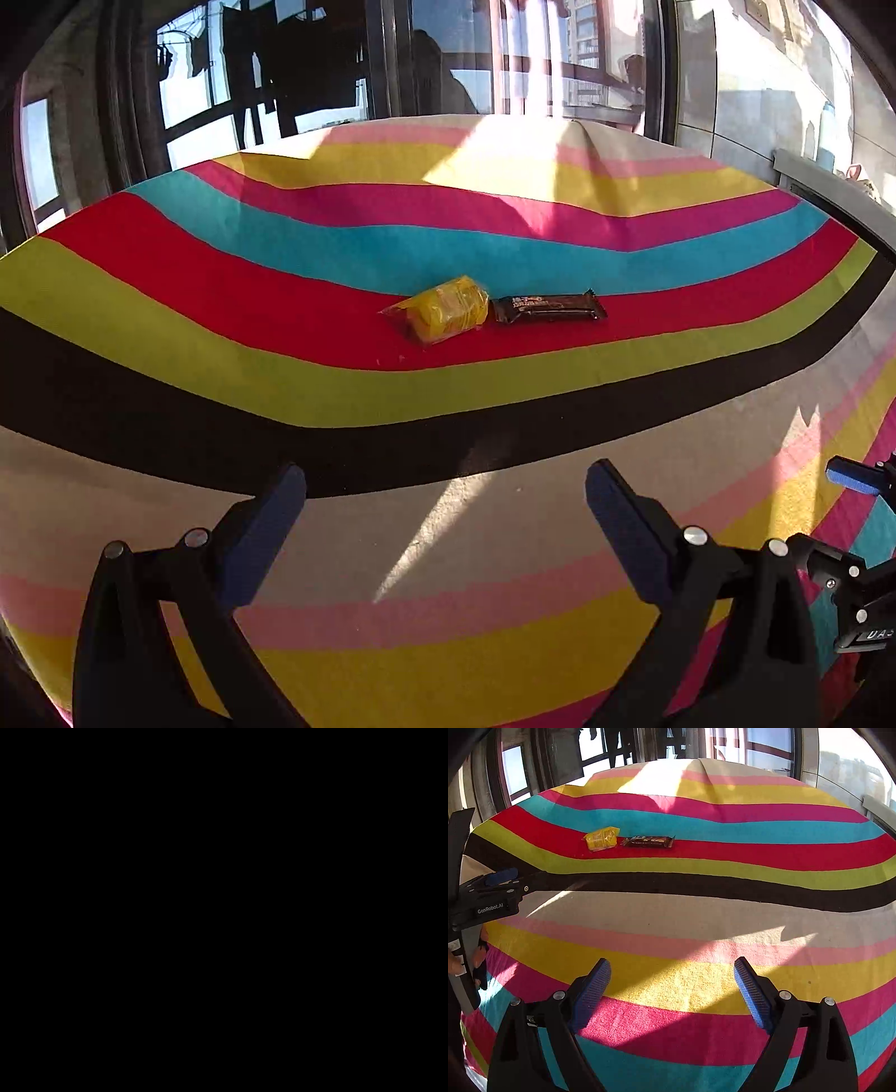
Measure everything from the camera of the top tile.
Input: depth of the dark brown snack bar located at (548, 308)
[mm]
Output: 270 mm.
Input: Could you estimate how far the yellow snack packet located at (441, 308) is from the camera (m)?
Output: Looks like 0.232 m.
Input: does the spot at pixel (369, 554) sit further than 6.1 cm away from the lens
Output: Yep
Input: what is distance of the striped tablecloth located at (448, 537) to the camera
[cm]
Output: Estimated at 15.2 cm.
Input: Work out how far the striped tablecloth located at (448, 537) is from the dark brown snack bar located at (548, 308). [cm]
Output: 19.4 cm or so.
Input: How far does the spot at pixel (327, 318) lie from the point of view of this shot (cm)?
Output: 22.6 cm from the camera.
